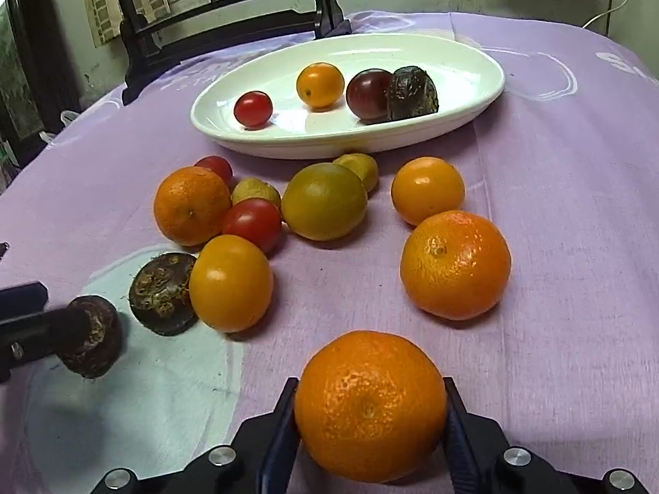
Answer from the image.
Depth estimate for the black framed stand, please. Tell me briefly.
The depth is 0.872 m.
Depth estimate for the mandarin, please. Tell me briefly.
The depth is 0.090 m.
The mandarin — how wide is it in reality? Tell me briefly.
Something like 0.042 m.
